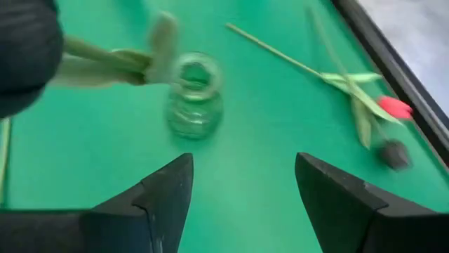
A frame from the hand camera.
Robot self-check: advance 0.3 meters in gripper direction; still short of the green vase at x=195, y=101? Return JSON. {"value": false}
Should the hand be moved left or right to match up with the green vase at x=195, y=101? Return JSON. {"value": "left"}
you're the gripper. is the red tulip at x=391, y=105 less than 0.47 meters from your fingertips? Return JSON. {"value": true}
